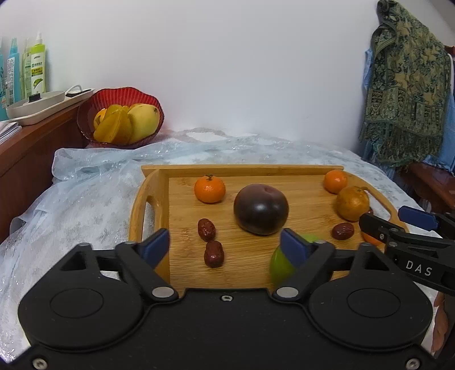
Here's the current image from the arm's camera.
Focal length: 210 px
Which is safer from a crop that removes the bottom part of the photo, the green apple or the dark plum? Answer: the dark plum
A point one quarter of the way from the tangerine near [210, 189] toward the green apple lies on which side of the tangerine near [210, 189], left or right? Answer: right
If columns are counted from the image's right edge, is the tangerine near [210, 189]'s column number minus the green apple's positive or negative? Answer: positive
If they were exactly equal in size, which would fill less of the frame: the green apple or the tangerine near [210, 189]? Answer: the tangerine
